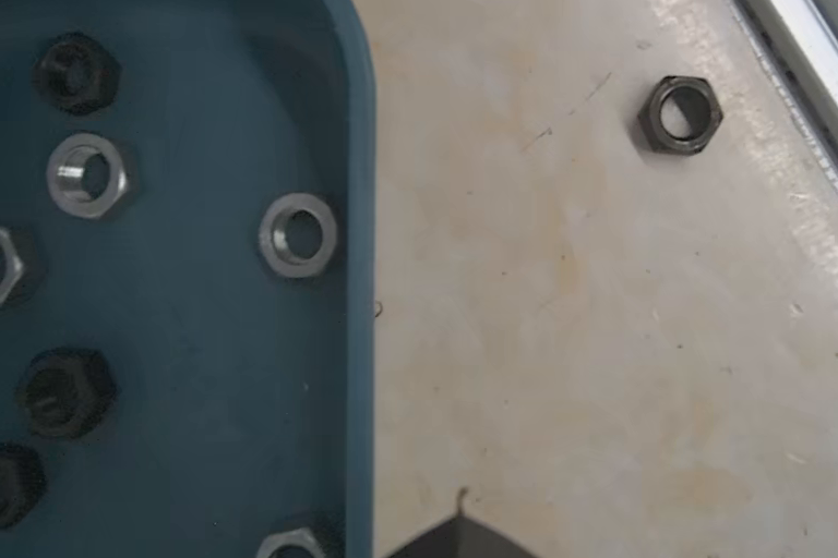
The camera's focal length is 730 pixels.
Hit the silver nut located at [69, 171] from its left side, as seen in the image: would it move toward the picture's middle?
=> yes
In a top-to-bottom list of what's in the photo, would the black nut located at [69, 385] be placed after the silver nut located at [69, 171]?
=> yes
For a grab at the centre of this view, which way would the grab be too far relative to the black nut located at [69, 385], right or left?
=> right
